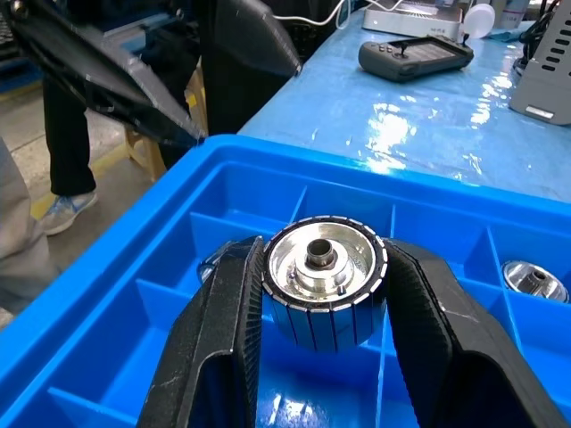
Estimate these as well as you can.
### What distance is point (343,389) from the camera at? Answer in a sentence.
It's about 149mm away.

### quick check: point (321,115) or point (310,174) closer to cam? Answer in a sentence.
Point (310,174) is the nearer one.

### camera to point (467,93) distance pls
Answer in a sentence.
It's roughly 491mm from the lens.

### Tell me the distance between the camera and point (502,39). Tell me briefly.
About 751mm from the camera.

